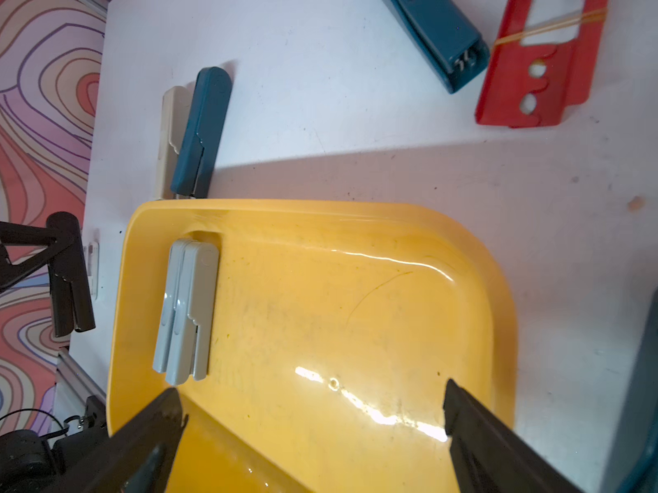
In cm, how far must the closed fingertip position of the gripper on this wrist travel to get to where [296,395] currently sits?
16.6

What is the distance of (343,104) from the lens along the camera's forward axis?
239mm

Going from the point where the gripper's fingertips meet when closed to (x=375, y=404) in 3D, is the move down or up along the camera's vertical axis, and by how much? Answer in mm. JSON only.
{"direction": "down", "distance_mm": 59}

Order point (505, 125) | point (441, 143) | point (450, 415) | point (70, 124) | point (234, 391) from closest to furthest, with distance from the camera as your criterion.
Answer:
point (450, 415)
point (505, 125)
point (441, 143)
point (234, 391)
point (70, 124)

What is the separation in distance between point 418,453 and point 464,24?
25.4cm

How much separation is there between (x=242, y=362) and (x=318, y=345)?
0.099 metres

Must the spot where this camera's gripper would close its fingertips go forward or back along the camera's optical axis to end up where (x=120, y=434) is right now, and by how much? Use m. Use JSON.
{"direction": "back", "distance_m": 0.029}

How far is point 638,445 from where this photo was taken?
0.119m

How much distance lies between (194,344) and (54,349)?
58.4cm

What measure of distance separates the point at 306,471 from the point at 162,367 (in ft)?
0.621

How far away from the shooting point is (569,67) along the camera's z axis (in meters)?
0.151

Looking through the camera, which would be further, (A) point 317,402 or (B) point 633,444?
(A) point 317,402

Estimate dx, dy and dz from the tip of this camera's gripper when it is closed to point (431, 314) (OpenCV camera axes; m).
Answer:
(0.072, -0.008, 0.095)

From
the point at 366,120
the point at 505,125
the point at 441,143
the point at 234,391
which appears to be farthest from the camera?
the point at 234,391

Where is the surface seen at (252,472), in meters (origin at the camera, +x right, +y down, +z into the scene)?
(-0.072, 0.196, 0.255)

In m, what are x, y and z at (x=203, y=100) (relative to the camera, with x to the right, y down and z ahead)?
(-0.141, -0.153, 0.304)

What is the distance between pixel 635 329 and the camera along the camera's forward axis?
14.1cm

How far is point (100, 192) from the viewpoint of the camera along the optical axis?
522mm

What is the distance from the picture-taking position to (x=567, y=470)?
0.150 m

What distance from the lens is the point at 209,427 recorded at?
0.297 m

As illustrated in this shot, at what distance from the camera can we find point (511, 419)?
11.0 cm

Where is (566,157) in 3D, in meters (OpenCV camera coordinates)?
(0.133, -0.046, 0.159)

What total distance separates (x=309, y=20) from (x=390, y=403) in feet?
1.066

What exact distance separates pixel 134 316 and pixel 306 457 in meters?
0.239

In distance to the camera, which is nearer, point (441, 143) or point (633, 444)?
point (633, 444)

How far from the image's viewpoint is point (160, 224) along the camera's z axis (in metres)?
0.305

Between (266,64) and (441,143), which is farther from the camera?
(266,64)
